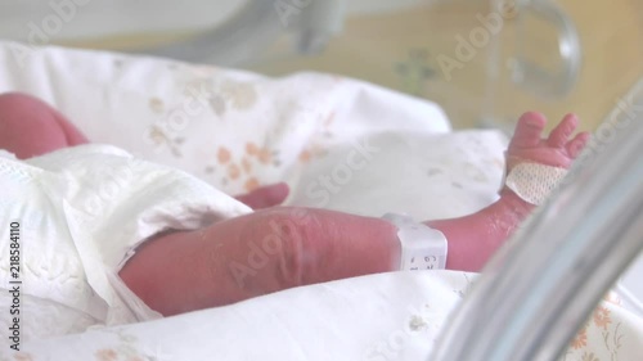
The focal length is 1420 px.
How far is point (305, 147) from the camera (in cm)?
75.9
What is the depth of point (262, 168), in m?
0.74
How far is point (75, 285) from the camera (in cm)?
56.0
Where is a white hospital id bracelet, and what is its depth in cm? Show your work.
Position in the image: (418, 244)
Endpoints: (390, 213), (443, 269)
Apparent size = √((443 - 390)² + (269 - 213)²) = 77 px
Actual size ≈ 3.1 cm
Distance from the camera = focal length · actual size / apparent size = 1420 · 3.1 / 77 = 57.2 cm
